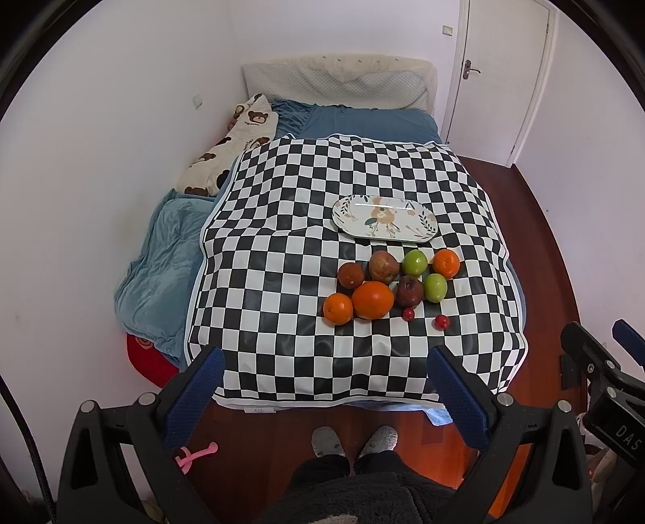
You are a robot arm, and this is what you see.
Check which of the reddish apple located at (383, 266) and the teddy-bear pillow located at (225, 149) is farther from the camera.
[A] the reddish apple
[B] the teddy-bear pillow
B
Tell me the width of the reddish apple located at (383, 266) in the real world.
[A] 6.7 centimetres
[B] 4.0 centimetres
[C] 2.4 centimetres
A
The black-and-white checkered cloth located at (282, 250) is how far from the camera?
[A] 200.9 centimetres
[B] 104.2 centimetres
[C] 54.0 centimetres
C
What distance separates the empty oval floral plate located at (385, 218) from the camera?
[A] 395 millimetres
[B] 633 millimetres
B
